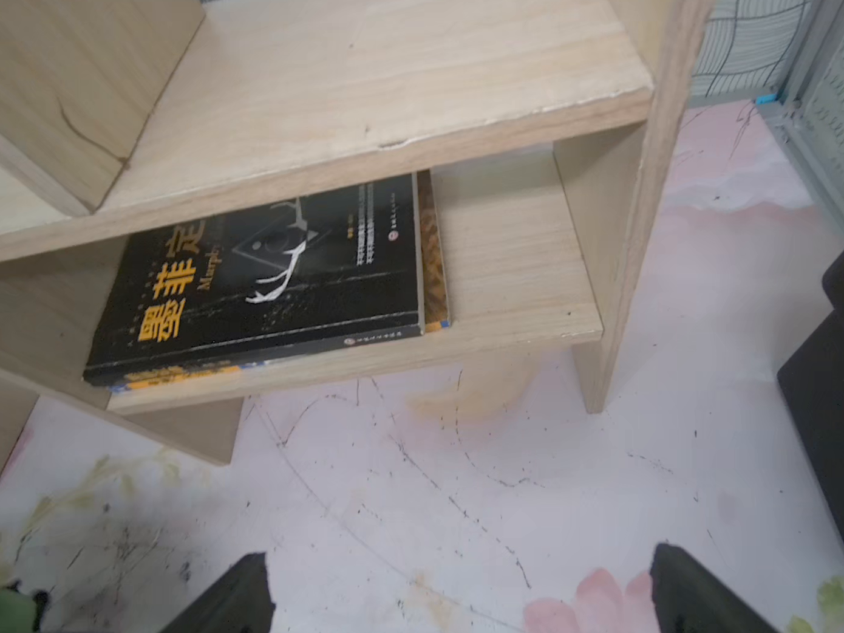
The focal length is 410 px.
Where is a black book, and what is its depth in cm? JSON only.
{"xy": [238, 290], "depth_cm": 26.0}
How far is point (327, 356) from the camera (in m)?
0.25
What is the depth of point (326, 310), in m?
0.24
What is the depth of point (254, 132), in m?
0.15
